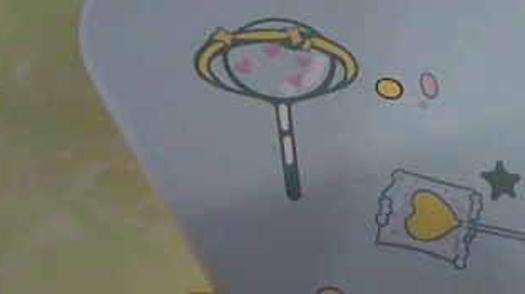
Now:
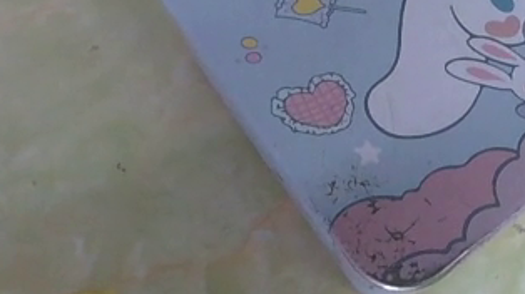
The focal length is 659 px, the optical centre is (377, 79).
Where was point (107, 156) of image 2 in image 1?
out of view
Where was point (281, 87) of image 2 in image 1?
moved
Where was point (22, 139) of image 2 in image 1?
out of view
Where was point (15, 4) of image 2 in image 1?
out of view
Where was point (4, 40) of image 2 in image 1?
out of view
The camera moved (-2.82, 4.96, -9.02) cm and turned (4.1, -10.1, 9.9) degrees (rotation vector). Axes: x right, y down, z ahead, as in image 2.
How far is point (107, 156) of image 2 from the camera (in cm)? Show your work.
Match in image 1: out of view, so can't triangulate
Depth by eye ~ 22.8 cm
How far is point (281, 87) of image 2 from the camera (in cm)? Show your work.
Match in image 1: it moved, so can't triangulate
Depth by eye ~ 16.2 cm
